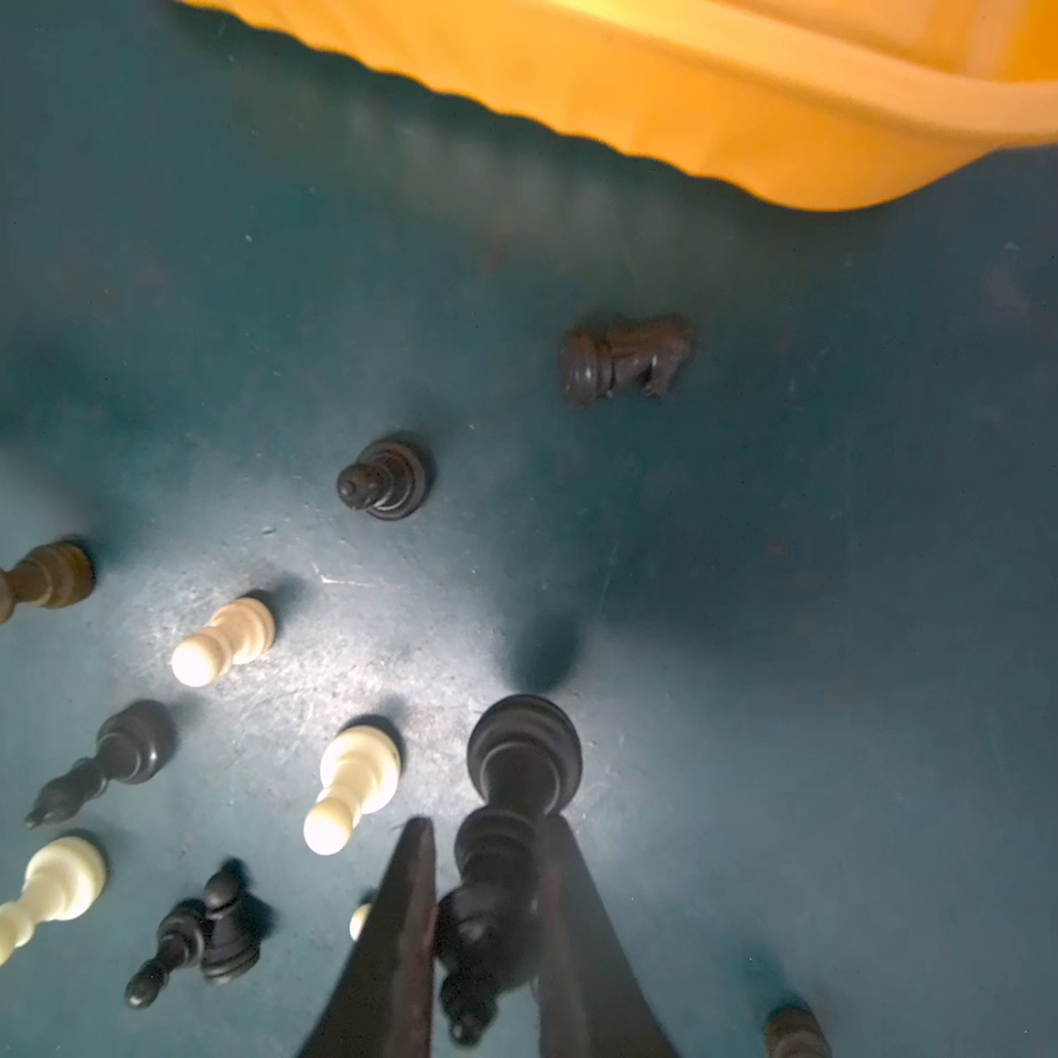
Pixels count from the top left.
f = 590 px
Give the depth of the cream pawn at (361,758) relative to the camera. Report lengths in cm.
16 centimeters.
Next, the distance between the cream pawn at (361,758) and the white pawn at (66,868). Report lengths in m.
0.10 meters.
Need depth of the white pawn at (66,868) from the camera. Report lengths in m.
0.17 meters.
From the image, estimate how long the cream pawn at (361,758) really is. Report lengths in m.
0.03 meters.
